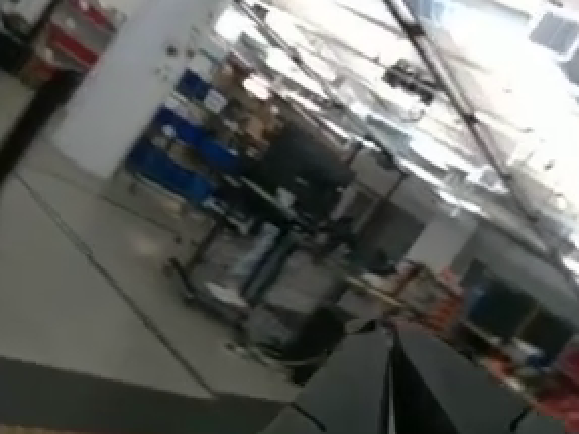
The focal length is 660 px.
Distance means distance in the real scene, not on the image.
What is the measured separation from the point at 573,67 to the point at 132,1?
316.5 centimetres

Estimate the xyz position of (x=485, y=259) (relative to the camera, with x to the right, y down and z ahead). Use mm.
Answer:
(1470, 319, 4804)

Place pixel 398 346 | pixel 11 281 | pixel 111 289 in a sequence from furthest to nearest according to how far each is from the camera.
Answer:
pixel 111 289 → pixel 11 281 → pixel 398 346

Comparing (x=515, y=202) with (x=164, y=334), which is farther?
(x=515, y=202)

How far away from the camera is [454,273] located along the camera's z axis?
4808mm

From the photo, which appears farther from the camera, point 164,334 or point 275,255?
point 275,255

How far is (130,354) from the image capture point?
10.298 feet

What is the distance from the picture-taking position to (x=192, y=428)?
284.1 cm

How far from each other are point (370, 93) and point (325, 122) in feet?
1.320

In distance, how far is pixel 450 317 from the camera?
459.9 centimetres

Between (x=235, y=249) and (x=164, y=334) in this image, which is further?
(x=235, y=249)

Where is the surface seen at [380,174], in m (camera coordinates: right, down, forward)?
(0.690, -0.316, 4.904)

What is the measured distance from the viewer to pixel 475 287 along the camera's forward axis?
15.584 ft

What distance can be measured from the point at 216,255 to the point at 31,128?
1.631 m

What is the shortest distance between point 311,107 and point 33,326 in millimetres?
2919

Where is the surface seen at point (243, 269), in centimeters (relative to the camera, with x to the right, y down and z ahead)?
(-31.9, 37.3, 464.9)

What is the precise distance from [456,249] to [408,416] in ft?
16.119

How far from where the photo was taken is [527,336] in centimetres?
461.1

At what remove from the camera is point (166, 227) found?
515.1cm

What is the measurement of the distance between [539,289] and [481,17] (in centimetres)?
202.1

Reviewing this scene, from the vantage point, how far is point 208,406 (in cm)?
315.6

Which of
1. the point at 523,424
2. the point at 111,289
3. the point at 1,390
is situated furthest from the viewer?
the point at 111,289

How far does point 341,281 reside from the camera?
4566 millimetres
